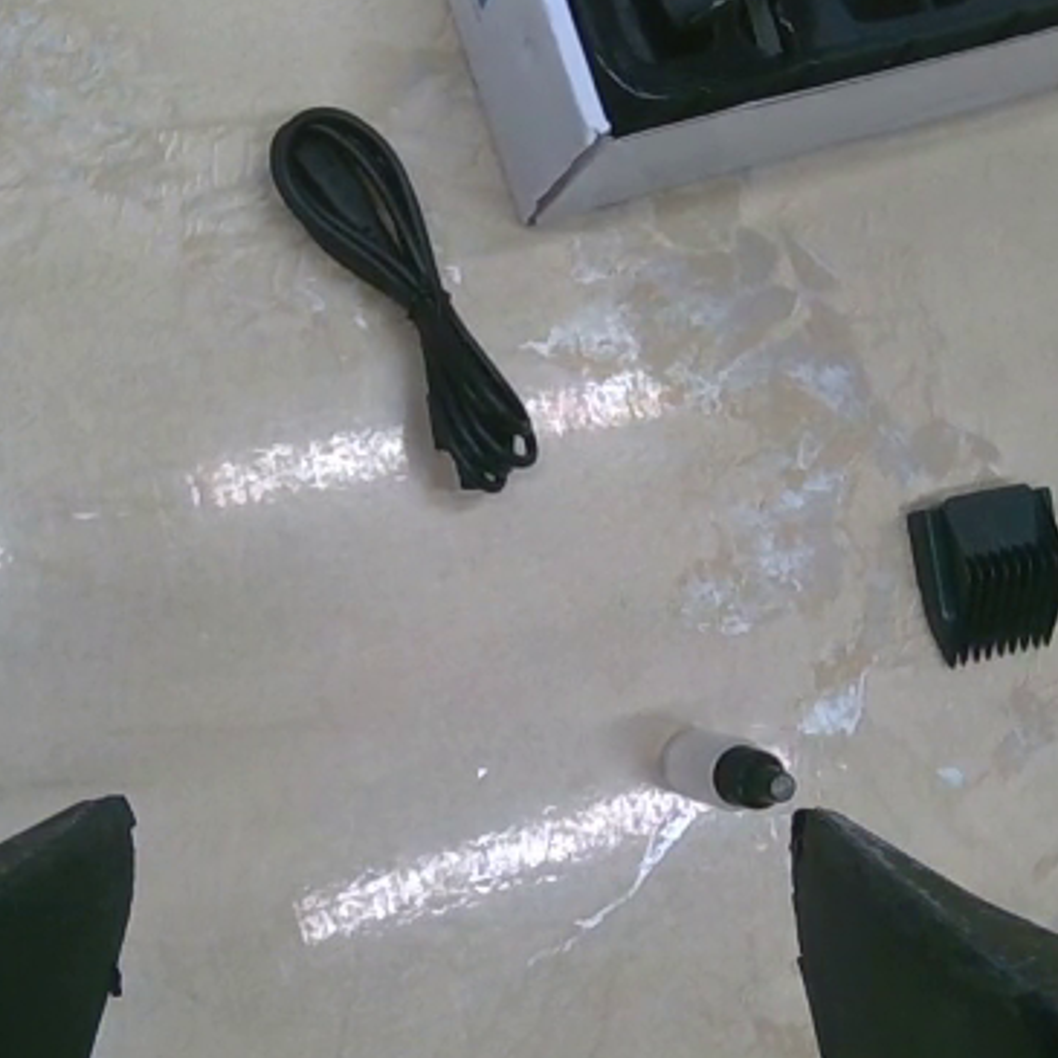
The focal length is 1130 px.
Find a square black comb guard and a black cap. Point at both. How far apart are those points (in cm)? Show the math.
Square black comb guard: pixel (986, 546), depth ~ 35.1 cm
Black cap: pixel (749, 778), depth ~ 29.8 cm
Offset in the image plane ~ 10.7 cm
Depth offset = 35.1 - 29.8 = 5.3 cm
Total distance = sqrt(offset in the image plane**2 + depth offset**2) = sqrt(10.7**2 + 5.3**2) = 11.9 cm
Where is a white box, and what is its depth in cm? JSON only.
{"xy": [563, 160], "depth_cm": 28.2}
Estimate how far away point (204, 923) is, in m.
0.299
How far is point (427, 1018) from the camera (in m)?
0.316
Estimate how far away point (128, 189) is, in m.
0.292
